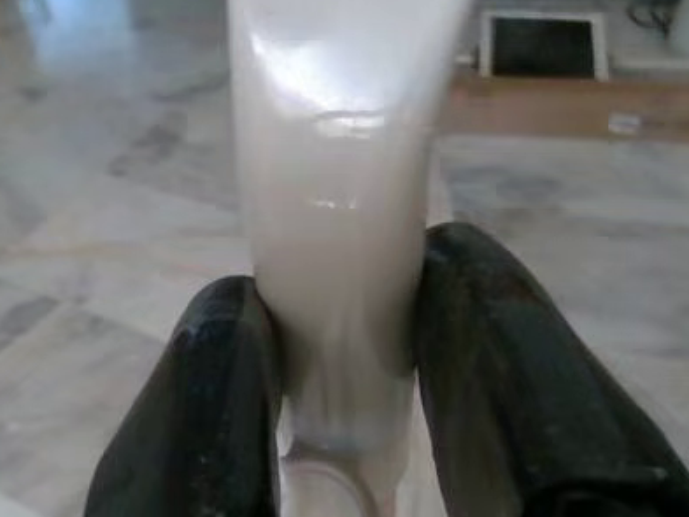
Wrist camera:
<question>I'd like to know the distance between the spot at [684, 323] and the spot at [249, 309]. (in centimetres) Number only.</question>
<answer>105</answer>
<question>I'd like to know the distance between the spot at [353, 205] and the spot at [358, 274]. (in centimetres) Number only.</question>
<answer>1</answer>
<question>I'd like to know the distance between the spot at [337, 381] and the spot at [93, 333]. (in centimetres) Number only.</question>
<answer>97</answer>
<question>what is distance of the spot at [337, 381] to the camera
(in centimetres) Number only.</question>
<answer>9</answer>
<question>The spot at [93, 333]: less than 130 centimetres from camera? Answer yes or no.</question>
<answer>yes</answer>
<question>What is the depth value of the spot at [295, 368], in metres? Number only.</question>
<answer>0.09</answer>
